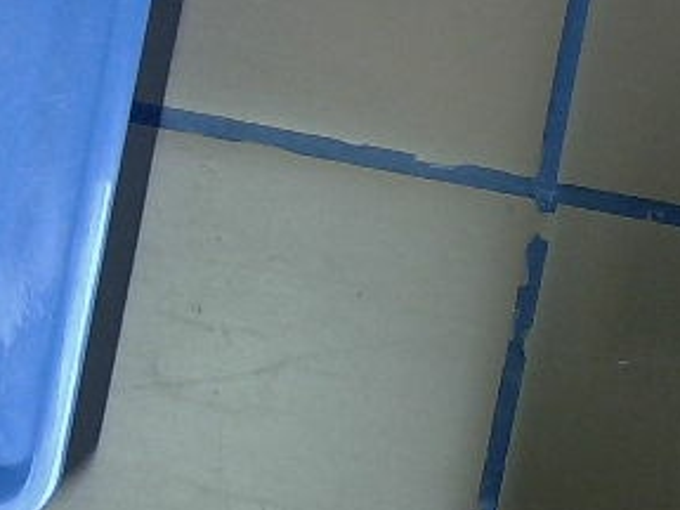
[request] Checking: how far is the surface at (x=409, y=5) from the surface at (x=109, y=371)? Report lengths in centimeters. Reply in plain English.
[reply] The Euclidean distance from the surface at (x=409, y=5) to the surface at (x=109, y=371) measures 22.2 cm.
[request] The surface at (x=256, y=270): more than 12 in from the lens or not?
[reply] yes
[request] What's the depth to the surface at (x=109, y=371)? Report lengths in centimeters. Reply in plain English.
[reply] Relative to the camera, the surface at (x=109, y=371) sits at a depth of 53.5 cm.
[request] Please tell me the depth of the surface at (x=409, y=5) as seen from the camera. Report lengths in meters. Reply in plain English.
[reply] The range from the camera to the surface at (x=409, y=5) is 0.506 m.
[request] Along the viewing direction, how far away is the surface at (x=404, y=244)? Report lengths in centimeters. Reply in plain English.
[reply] The surface at (x=404, y=244) is at a depth of 51.5 cm.
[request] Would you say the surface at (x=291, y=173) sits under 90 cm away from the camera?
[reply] yes
